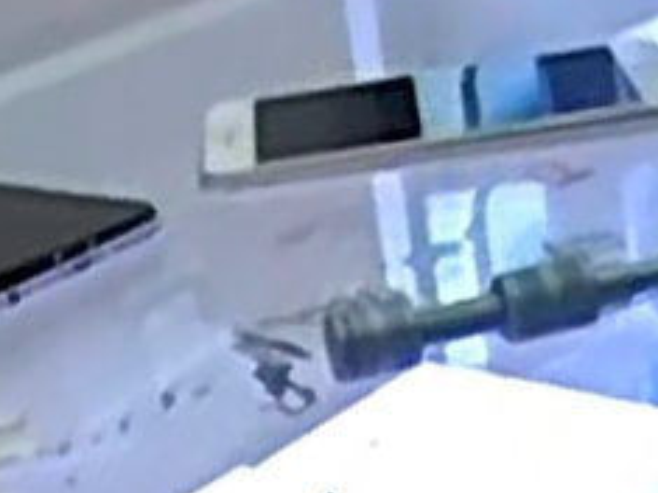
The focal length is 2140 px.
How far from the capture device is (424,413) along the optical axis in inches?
39.35

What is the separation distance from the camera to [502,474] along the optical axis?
100.0 cm

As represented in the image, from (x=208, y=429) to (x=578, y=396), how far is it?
49.6 cm

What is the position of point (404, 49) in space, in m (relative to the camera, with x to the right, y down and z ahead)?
(0.036, -0.093, 1.013)

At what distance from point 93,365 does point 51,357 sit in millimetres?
16

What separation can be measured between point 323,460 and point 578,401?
0.405 ft

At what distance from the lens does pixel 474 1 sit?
3.014ft

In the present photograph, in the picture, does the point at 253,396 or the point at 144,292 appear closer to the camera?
the point at 253,396

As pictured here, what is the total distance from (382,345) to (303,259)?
104 millimetres

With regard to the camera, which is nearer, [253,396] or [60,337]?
[253,396]

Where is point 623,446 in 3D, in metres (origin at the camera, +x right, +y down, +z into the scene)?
(0.137, 0.094, 0.990)

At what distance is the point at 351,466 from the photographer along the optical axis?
1013 mm

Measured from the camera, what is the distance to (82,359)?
56.8cm

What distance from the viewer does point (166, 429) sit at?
519 mm

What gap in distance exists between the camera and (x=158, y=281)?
23.99 inches

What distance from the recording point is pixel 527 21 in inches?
35.23

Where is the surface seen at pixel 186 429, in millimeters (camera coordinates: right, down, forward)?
(-34, 44, 518)

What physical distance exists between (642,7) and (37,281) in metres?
0.334

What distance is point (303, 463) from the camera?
39.85 inches
